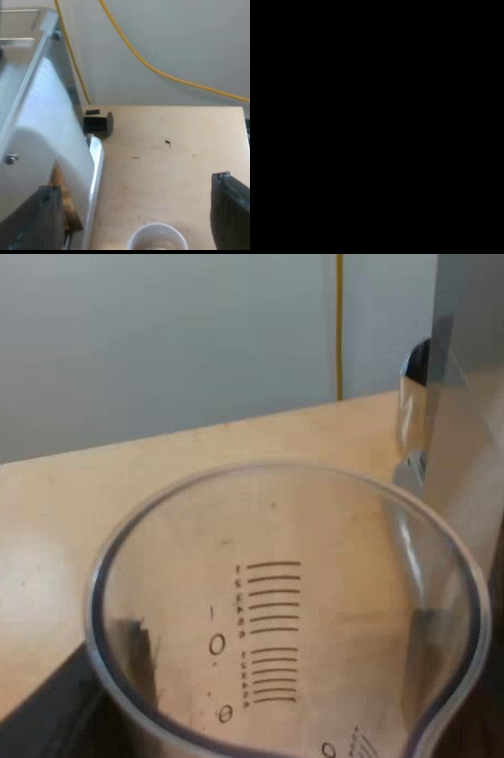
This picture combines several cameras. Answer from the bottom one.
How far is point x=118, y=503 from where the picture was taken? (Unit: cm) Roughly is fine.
61 centimeters from the camera.
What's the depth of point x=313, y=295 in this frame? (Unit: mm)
Somewhere near 1067 millimeters.
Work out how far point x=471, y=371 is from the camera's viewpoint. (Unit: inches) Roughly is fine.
Estimated at 13 inches.
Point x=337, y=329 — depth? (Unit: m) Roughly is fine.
I'd say 1.12 meters.
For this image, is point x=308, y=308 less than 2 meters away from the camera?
Yes
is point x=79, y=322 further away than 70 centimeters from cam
Yes
